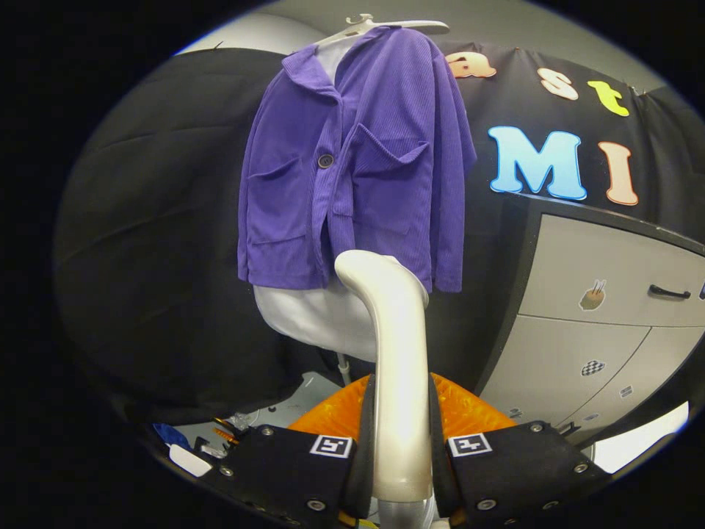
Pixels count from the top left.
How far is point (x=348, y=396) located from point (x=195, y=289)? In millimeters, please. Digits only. 906
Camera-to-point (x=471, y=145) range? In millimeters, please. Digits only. 276
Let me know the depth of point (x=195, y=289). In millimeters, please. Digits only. 778
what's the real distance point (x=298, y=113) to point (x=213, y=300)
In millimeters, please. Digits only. 824
